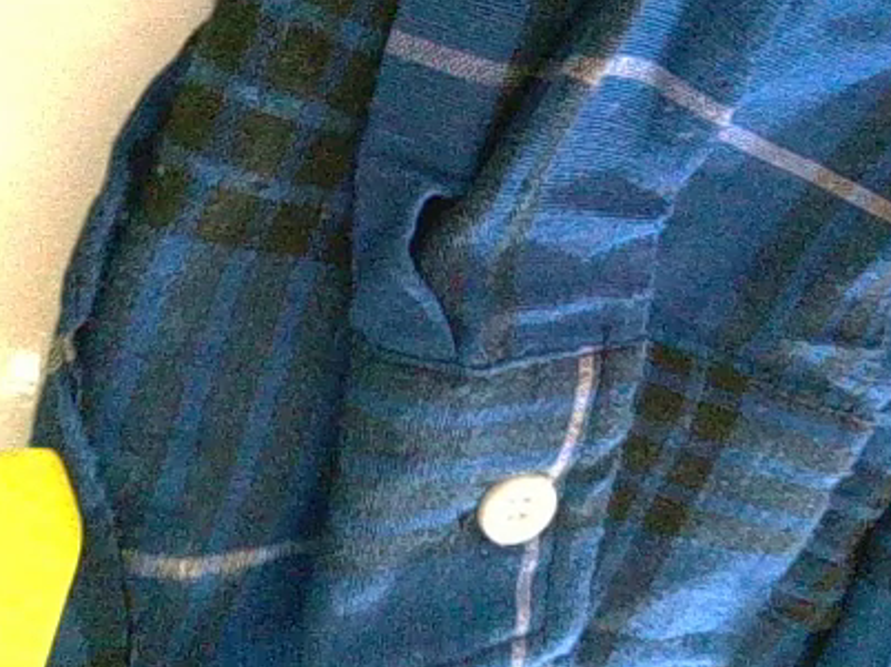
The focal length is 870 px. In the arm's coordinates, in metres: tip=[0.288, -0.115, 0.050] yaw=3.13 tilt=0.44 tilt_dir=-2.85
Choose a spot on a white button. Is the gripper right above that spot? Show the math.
White button: pixel (517, 508)
Where the gripper would land: (423, 397)
Offset right in the picture ~ 0.015 m
Offset up in the picture ~ -0.024 m
Picture right, in the arm's axes = (cos(yaw), sin(yaw)) = (cos(3.13), sin(3.13)) = (-1.000, 0.012)
Picture up, in the arm's axes = (-sin(yaw), cos(yaw)) = (-0.012, -1.000)
Move = offset right * picture right + offset up * picture up = 0.015 * (-1.000, 0.012) + (-0.024) * (-0.012, -1.000) = (-0.015, 0.024) m
New position = tip + move = (0.288, -0.115) + (-0.015, 0.024) = (0.273, -0.091) m
Length of the move = sqrt((-0.015)**2 + 0.024**2) = 0.028 m
Lined up (within 0.02 m)? 0.028 >= 0.02, so no
